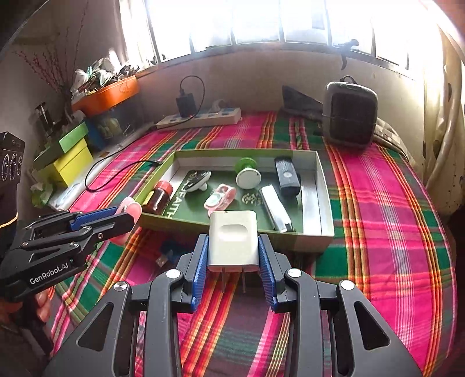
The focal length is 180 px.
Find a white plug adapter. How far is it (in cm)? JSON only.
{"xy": [233, 241], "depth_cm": 11.1}
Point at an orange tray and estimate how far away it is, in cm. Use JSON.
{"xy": [107, 94], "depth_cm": 39.8}
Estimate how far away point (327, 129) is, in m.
0.307
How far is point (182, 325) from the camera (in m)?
0.134
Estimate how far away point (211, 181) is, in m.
0.279
